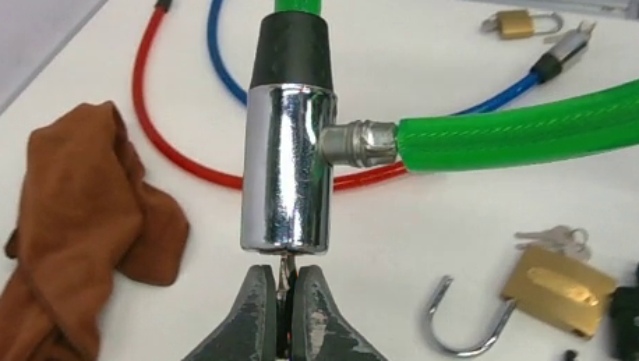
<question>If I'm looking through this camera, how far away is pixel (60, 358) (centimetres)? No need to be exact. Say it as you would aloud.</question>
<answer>Forty-five centimetres</answer>
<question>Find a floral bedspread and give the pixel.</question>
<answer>Not in the image</answer>
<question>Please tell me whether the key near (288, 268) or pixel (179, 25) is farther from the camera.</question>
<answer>Pixel (179, 25)</answer>
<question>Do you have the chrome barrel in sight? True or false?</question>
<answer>True</answer>
